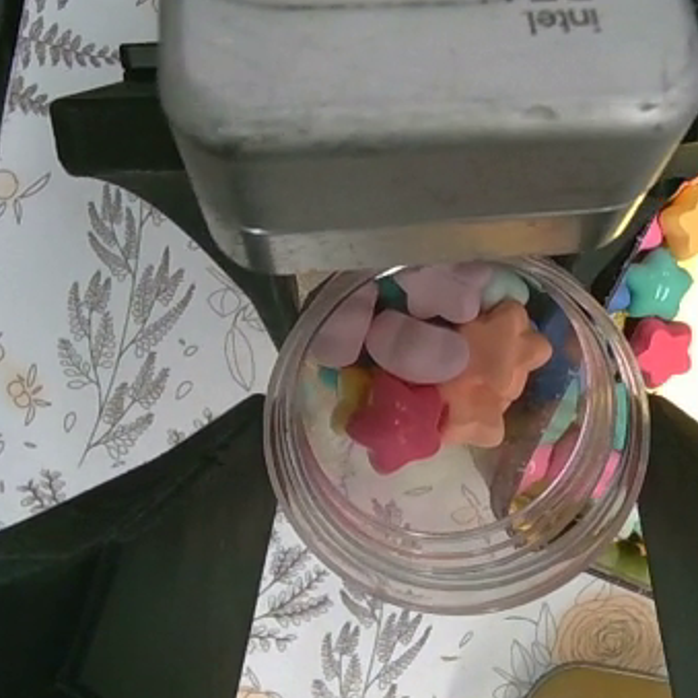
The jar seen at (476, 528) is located 3.6 centimeters from the end effector's fingertips.
